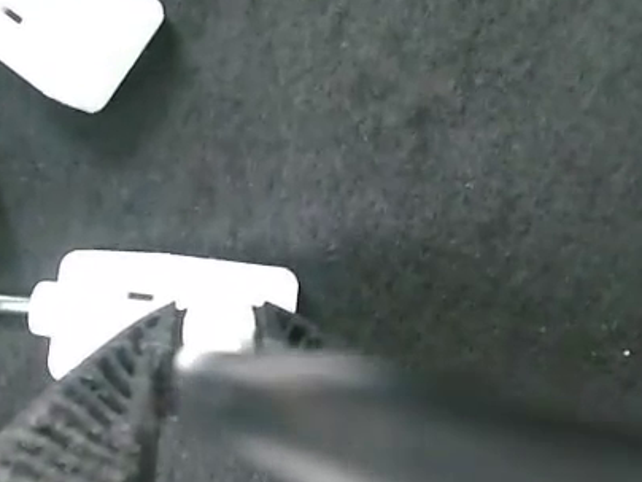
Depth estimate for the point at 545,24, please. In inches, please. Roughly 6.1 inches.
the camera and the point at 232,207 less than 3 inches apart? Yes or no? No.
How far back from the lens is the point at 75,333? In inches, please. Roughly 5.8 inches.
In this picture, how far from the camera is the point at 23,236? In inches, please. Roughly 6.4 inches.
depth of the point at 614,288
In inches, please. Roughly 6.2 inches.
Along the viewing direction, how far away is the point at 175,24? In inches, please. Roughly 6.2 inches.
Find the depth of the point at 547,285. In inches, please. Roughly 6.2 inches.
